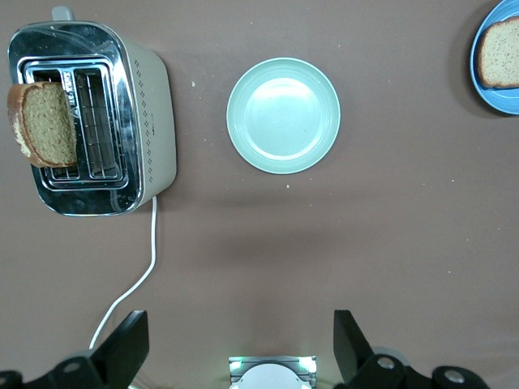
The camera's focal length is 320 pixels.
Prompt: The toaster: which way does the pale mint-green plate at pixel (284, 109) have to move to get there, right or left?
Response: left

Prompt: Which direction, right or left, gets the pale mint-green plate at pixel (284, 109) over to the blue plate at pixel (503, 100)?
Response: right

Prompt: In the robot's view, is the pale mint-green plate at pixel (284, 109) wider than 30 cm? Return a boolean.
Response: false

